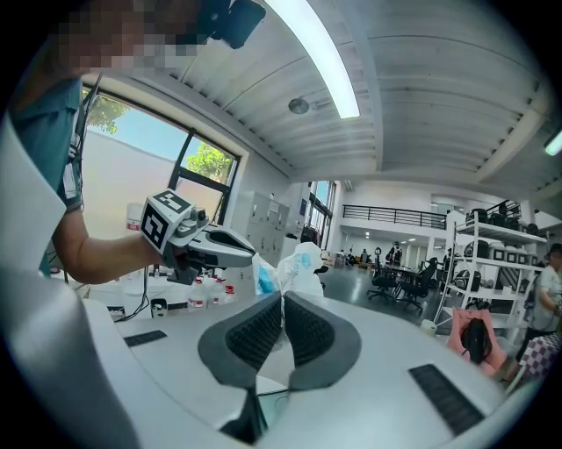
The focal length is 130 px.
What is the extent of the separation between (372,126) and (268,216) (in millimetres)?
2782

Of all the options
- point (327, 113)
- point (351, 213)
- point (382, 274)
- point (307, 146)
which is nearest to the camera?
point (327, 113)

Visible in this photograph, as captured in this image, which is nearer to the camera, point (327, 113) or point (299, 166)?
point (327, 113)

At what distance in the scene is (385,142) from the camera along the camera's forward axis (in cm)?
209.1

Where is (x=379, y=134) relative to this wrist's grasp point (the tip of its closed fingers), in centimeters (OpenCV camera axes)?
(167.1, -160.4, 159.9)

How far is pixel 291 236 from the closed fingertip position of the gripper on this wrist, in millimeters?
3690

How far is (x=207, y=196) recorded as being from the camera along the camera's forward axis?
9.425ft

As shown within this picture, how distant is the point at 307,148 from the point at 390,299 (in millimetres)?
5016

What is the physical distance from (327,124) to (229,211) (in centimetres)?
281.7

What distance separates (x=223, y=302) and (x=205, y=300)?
1.546ft

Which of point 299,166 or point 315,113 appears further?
point 299,166

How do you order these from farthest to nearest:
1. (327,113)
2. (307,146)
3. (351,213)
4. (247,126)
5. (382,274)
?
(351,213)
(382,274)
(307,146)
(247,126)
(327,113)

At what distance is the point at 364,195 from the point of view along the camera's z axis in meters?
7.244

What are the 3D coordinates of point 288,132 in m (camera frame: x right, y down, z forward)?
(0.140, -2.081, 2.641)

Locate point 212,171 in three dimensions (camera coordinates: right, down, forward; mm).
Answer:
(-1639, -1277, 2822)

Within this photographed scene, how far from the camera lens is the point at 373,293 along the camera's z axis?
359.6cm

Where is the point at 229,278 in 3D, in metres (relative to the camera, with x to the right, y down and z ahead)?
(-1.055, 1.070, 2.471)

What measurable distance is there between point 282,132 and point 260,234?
2355mm

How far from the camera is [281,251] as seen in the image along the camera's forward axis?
343.1 cm

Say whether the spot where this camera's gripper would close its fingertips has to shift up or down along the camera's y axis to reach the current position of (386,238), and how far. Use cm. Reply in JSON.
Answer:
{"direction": "down", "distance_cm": 77.1}

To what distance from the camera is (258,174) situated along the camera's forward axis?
10.953ft

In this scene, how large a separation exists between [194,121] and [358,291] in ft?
20.478

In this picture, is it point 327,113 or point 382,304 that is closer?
point 327,113

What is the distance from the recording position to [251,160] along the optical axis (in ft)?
10.162

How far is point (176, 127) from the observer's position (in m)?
1.948

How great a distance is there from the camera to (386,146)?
2157 mm

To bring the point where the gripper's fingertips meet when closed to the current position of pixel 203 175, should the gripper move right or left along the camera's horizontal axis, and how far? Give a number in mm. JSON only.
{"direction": "left", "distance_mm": 1779}
